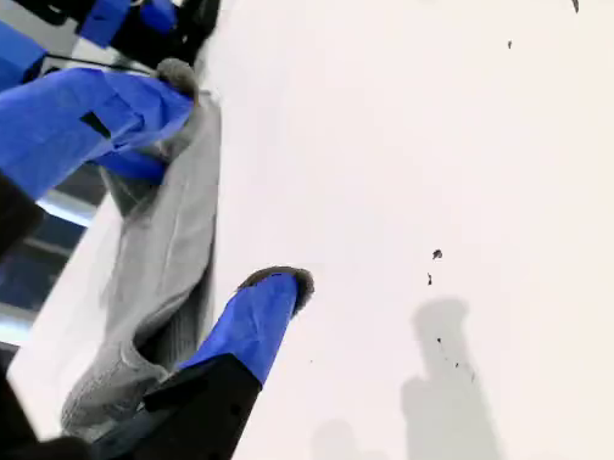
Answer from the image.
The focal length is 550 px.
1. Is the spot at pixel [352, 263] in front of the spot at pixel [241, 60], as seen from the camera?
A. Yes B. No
A
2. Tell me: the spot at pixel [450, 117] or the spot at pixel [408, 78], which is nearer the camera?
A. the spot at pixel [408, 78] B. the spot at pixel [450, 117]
B
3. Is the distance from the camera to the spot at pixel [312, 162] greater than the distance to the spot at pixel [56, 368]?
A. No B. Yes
A
